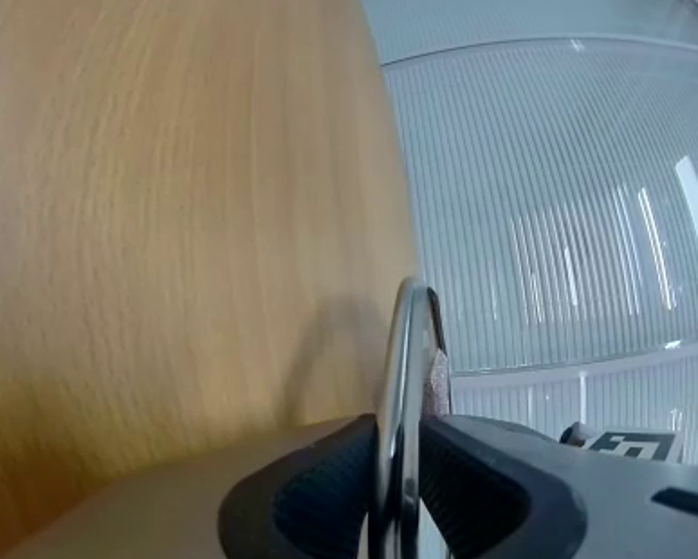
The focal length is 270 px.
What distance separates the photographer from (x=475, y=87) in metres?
0.691

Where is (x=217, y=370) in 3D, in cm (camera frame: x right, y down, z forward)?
(-4.9, 3.3, 9.5)

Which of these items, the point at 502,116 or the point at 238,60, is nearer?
the point at 238,60

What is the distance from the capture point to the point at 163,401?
0.072 metres

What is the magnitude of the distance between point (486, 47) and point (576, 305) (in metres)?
0.881

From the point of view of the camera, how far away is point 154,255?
0.078m

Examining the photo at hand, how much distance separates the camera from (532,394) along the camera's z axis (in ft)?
1.769

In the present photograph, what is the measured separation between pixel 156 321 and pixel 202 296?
0.068 feet

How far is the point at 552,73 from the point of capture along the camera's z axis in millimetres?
595

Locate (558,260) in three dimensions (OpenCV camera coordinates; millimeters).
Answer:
(514, -51, 558)

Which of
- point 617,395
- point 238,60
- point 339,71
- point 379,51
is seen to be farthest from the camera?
point 379,51

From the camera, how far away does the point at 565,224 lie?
0.558 meters

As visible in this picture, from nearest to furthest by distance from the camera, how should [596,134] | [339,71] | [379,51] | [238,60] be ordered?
[238,60] → [339,71] → [596,134] → [379,51]

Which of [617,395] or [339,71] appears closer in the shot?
[339,71]

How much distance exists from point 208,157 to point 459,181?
71.6 cm

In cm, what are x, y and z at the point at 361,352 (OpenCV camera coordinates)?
(1.0, 6.4, 23.3)

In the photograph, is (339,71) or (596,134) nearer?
(339,71)

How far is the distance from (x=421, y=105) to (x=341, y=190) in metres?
0.733

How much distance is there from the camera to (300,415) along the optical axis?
137mm

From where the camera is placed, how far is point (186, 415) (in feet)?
0.258

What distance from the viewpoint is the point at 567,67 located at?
1.889ft

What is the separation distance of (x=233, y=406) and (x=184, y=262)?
5.7 centimetres

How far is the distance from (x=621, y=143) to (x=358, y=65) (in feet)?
2.533
